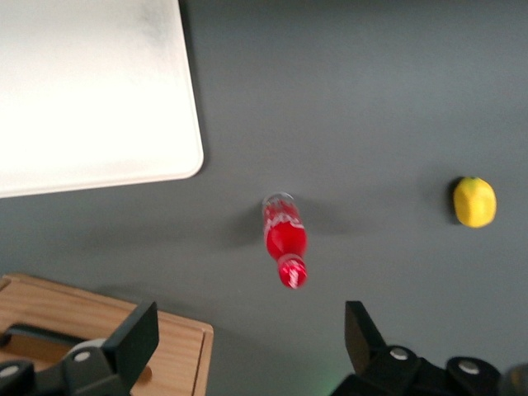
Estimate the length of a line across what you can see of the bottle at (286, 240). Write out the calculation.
Physical span ~ 5.2 cm
Edge pixels: (265, 247), (307, 235)
Span in pixels = sqrt((307 - 265)**2 + (247 - 235)**2) = 44 px
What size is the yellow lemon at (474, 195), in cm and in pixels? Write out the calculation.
Physical span ~ 7.7 cm
Edge pixels: (474, 177), (474, 228)
Span in pixels = 228 - 177 = 51 px
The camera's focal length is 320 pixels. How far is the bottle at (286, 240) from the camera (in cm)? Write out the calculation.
Distance from the camera = focal length * physical span / span in pixels = 320 * 5.2 / 44 = 37.8 cm
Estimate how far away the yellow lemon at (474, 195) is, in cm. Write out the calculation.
Distance from the camera = focal length * physical span / span in pixels = 320 * 7.7 / 51 = 48.3 cm
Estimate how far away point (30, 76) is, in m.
0.397
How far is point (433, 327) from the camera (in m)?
0.595
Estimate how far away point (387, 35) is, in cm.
41.1
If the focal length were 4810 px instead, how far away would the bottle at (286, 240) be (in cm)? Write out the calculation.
Distance from the camera = focal length * physical span / span in pixels = 4810 * 5.2 / 44 = 568.5 cm
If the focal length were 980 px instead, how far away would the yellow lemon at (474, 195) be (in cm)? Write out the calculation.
Distance from the camera = focal length * physical span / span in pixels = 980 * 7.7 / 51 = 148.0 cm
